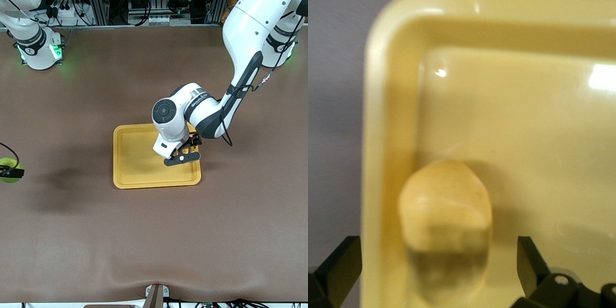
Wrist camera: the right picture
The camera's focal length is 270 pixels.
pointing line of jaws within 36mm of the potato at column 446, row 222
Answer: Yes
